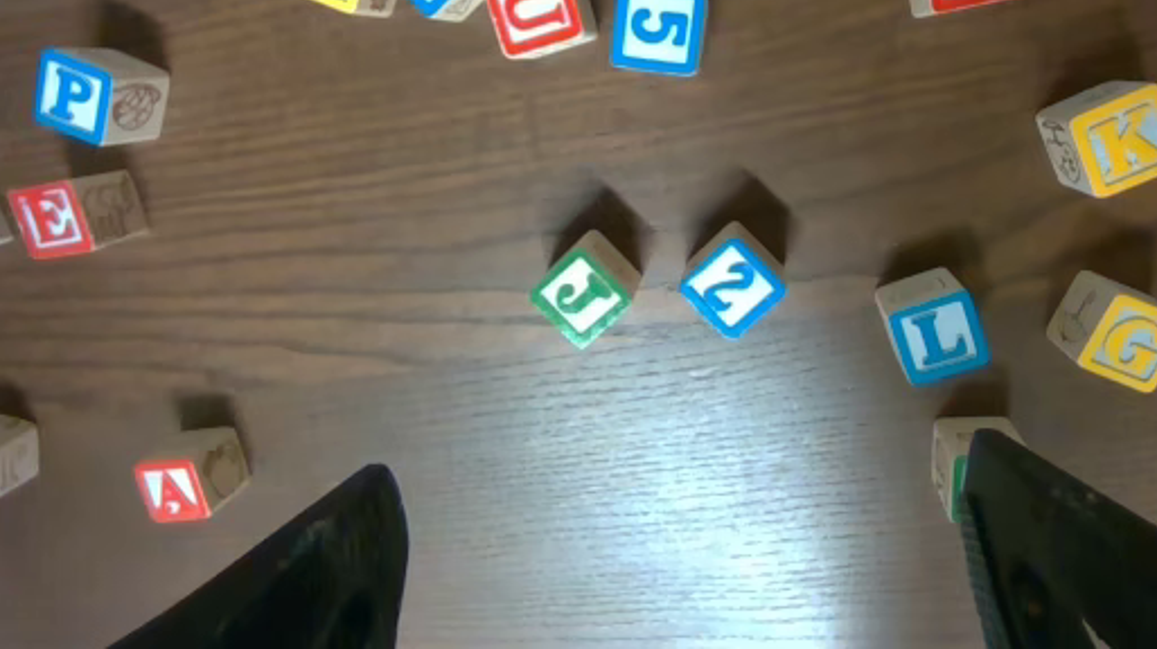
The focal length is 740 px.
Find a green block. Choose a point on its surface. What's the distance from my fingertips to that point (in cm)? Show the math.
Where the fingertips would meet: pixel (659, 508), depth ≈ 9.5 cm
Green block: pixel (580, 296), depth ≈ 27.8 cm
Forward = object depth - fingertip depth = 27.8 - 9.5 = 18.3 cm
Right of the fingertips ≈ -3.0 cm
Down from the fingertips ≈ -1.3 cm
Distance = sqrt(forward^2 + right^2 + down^2) = sqrt(18.3^2 + (-3.0)^2 + (-1.3)^2) = 18.6 cm
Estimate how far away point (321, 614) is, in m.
0.074
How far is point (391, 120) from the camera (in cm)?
30.1
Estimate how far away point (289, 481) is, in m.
0.349
